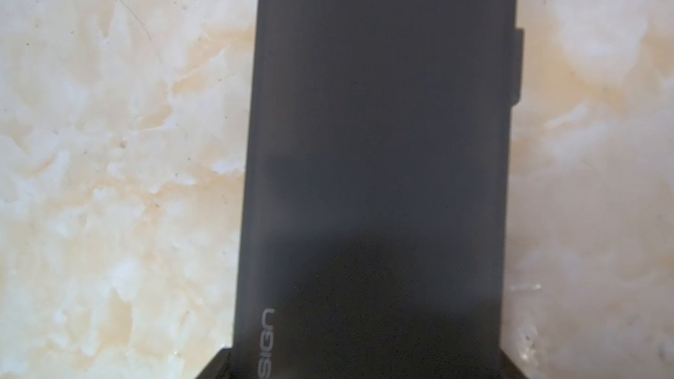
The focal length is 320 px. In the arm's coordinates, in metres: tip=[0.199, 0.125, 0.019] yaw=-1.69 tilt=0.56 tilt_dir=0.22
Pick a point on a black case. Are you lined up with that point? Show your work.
Black case: pixel (382, 157)
Spot straight below the gripper: (362, 353)
Offset right in the image ≈ 0.010 m
Offset up in the image ≈ 0.059 m
Image right, in the arm's axes = (cos(yaw), sin(yaw)) = (cos(-1.69), sin(-1.69)) = (-0.119, -0.993)
Image up, in the arm's axes = (-sin(yaw), cos(yaw)) = (0.993, -0.119)
Move = offset right × image right + offset up × image up = 0.010 × (-0.119, -0.993) + 0.059 × (0.993, -0.119) = (0.057, -0.017) m
Target = tip + move = (0.199, 0.125) + (0.057, -0.017) = (0.256, 0.108) m
Length of the move = √(0.057² + (-0.017)²) = 0.059 m
Lined up (within 0.02 m)? 0.059 ≥ 0.02, so no
